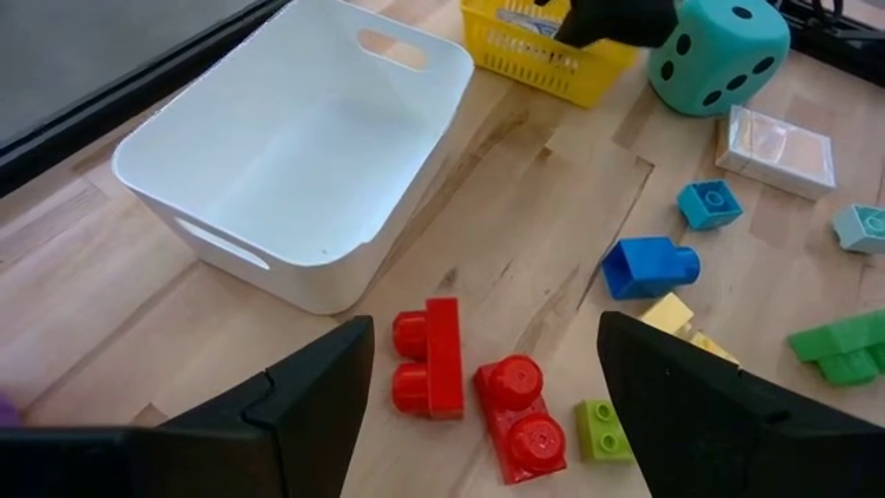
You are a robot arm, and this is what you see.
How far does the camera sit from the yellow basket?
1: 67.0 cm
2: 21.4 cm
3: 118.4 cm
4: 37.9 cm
4: 37.9 cm
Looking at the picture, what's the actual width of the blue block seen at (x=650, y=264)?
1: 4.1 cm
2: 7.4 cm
1: 4.1 cm
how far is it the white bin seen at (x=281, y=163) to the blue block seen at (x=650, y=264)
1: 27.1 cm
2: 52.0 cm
1: 27.1 cm
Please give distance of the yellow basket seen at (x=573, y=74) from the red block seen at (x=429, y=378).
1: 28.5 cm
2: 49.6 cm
1: 28.5 cm
